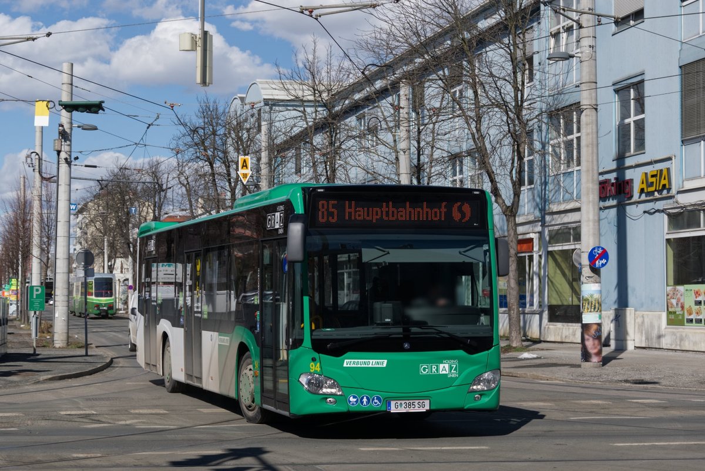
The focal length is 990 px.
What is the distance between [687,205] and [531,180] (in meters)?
8.96

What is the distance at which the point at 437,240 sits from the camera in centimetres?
1082

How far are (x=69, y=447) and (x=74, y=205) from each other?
46.7 m

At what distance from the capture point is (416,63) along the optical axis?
92.0ft

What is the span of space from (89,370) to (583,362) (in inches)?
425

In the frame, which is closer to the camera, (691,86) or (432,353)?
(432,353)

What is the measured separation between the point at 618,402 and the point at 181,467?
8.53 meters

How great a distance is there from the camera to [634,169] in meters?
27.9

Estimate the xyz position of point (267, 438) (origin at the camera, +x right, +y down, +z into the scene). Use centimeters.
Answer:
(-93, 222, 1080)

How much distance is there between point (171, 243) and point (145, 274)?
8.36ft

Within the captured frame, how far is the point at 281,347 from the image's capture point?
1084cm

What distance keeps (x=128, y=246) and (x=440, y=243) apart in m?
63.2

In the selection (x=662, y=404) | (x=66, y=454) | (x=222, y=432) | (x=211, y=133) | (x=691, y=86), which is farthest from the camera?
(x=211, y=133)

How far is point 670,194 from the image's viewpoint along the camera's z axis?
2611 centimetres

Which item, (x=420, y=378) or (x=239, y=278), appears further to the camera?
(x=239, y=278)

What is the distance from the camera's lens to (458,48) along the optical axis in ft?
88.9

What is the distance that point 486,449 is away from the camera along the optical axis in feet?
32.4

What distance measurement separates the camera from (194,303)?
14844 mm

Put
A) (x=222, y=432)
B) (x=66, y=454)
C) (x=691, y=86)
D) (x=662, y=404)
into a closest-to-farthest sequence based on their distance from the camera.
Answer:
(x=66, y=454)
(x=222, y=432)
(x=662, y=404)
(x=691, y=86)

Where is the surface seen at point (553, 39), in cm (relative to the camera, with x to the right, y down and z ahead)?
(647, -631, 3180)

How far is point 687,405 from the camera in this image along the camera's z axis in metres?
14.7

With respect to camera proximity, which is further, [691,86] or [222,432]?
[691,86]

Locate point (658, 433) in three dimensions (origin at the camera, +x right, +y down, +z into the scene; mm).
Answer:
(3460, 2236, 11133)
